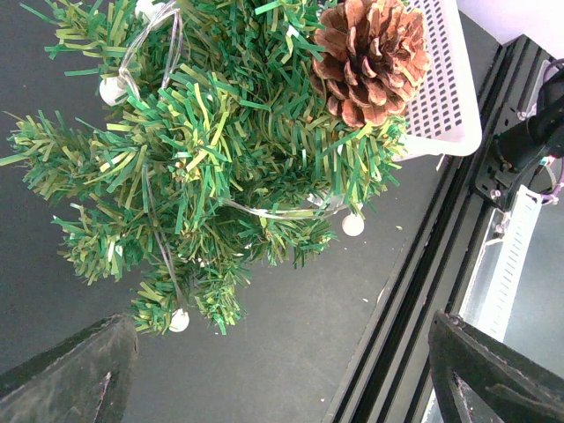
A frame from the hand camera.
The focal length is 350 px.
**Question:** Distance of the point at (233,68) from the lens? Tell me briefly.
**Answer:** Close to 0.142m.

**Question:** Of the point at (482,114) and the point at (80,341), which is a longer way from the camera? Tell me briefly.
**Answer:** I'd go with the point at (482,114).

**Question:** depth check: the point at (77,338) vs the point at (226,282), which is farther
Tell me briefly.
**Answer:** The point at (226,282) is the more distant one.

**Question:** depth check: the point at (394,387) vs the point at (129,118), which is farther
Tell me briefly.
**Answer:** My answer is the point at (394,387).

